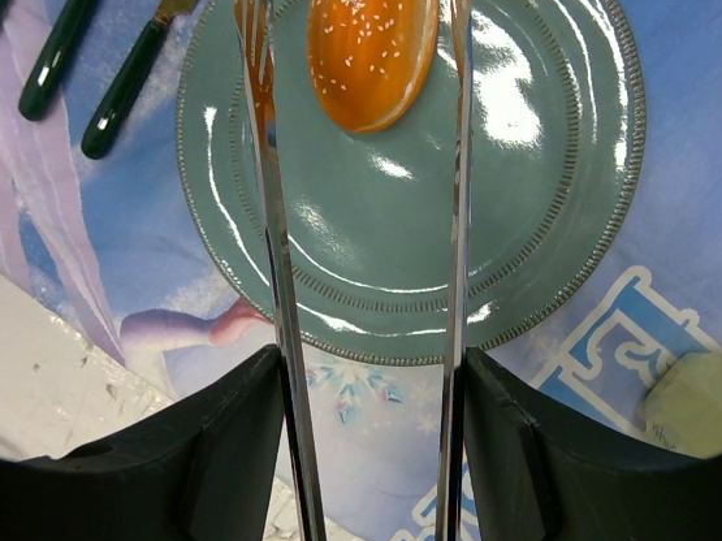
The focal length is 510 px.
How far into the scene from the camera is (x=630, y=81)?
0.724 feet

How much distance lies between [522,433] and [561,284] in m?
0.176

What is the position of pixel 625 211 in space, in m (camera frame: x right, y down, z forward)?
(0.120, -0.027, 0.230)

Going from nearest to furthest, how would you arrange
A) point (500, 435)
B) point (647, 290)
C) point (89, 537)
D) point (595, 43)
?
point (89, 537)
point (500, 435)
point (595, 43)
point (647, 290)

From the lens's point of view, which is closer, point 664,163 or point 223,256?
point 664,163

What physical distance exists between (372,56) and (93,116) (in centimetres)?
17.1

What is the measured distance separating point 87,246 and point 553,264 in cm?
25.7

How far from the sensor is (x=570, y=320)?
0.257 meters

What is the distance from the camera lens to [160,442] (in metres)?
0.077

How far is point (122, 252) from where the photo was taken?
29.5 cm

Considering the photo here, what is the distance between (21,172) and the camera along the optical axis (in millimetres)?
297

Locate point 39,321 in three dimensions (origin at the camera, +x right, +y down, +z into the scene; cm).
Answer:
(-19.8, 3.2, 31.5)

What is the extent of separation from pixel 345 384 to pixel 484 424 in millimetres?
183

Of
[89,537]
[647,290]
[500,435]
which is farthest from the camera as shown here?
[647,290]

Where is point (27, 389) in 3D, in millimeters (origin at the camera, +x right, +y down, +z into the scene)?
(-214, 77, 328)

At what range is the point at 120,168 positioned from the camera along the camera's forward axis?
287mm

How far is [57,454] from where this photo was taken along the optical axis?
33.4 cm

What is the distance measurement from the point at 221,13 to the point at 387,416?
0.225 m

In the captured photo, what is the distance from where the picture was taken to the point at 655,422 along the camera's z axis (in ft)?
0.810

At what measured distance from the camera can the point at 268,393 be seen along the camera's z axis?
4.97 inches

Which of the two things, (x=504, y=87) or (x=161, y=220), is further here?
(x=161, y=220)

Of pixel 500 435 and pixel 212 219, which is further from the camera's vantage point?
pixel 212 219

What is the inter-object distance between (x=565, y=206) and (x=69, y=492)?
0.233m
